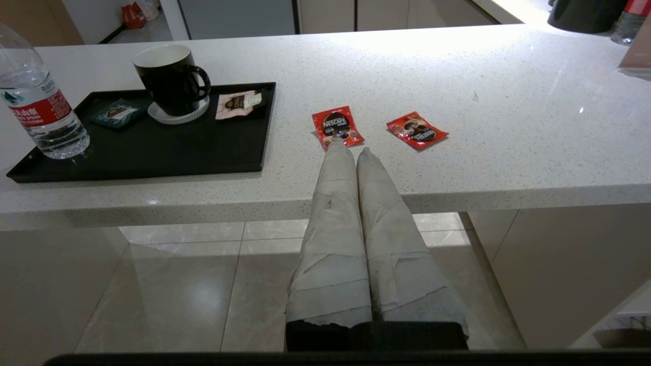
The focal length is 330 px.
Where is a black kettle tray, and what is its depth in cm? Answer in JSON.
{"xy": [209, 145], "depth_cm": 51.0}
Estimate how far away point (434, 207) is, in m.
0.44
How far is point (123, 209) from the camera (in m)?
0.43
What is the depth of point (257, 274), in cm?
131.3
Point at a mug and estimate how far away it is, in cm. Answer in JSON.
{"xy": [168, 71], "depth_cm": 50.5}
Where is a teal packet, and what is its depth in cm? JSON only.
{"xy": [123, 111], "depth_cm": 58.0}
